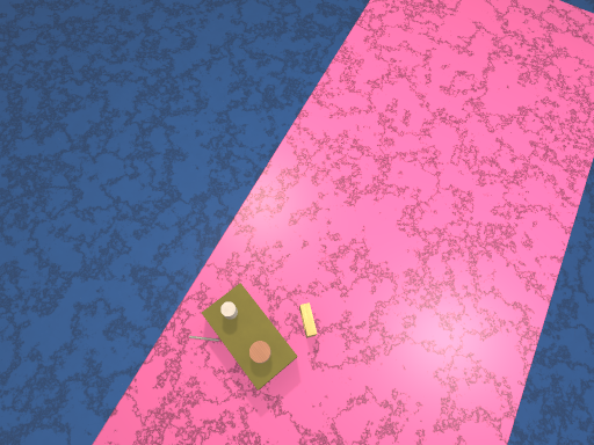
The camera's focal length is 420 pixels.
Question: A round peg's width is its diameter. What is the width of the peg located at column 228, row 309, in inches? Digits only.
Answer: 1

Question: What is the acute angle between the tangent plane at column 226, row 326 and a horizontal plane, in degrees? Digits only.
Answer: 0

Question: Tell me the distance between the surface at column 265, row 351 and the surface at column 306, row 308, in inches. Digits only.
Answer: 5

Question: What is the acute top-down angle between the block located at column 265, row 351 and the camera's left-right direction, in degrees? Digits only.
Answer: 51

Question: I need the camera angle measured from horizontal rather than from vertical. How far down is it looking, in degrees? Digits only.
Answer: 69

